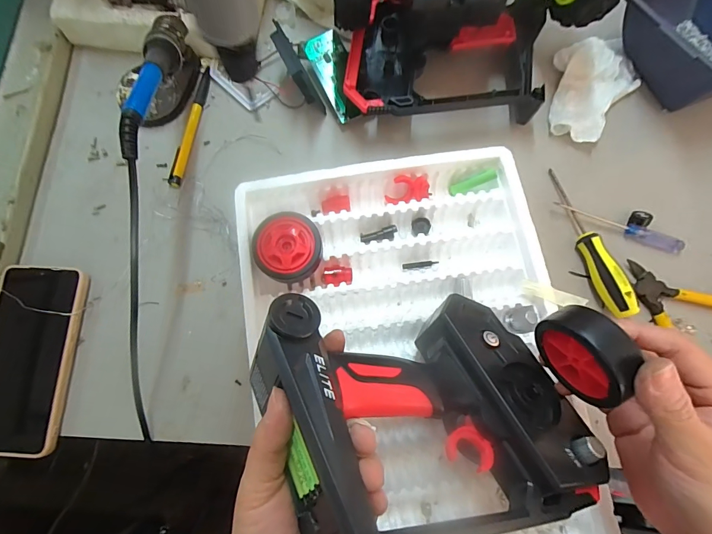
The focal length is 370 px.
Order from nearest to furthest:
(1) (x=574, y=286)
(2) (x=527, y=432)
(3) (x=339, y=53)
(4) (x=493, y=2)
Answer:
(2) (x=527, y=432), (4) (x=493, y=2), (1) (x=574, y=286), (3) (x=339, y=53)

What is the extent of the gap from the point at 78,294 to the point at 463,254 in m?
0.356

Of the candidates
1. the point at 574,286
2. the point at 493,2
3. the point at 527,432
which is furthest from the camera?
the point at 574,286

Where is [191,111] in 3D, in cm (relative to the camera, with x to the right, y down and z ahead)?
(-17.0, -16.0, 38.3)

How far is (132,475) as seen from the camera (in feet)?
1.803

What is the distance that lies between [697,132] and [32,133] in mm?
680

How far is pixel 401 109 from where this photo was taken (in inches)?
14.07

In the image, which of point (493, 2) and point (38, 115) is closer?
point (493, 2)

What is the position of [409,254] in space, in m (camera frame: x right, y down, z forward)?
(0.048, -0.011, 0.344)

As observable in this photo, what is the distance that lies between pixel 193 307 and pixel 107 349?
0.306 feet

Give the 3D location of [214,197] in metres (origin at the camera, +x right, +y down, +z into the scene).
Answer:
(-0.141, -0.069, 0.365)

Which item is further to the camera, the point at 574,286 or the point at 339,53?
the point at 339,53

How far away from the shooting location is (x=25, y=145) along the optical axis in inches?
14.17

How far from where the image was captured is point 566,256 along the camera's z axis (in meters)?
0.361

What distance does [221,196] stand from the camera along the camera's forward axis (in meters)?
0.366

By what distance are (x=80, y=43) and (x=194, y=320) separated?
33.4 cm

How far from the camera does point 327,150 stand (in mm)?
383

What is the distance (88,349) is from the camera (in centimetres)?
32.9

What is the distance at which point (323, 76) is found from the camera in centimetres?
39.4

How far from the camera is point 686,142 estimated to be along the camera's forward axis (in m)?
0.404

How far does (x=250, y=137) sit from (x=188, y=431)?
11.32 inches

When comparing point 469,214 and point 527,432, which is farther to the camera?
point 469,214

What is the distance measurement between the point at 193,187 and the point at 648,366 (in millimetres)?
378
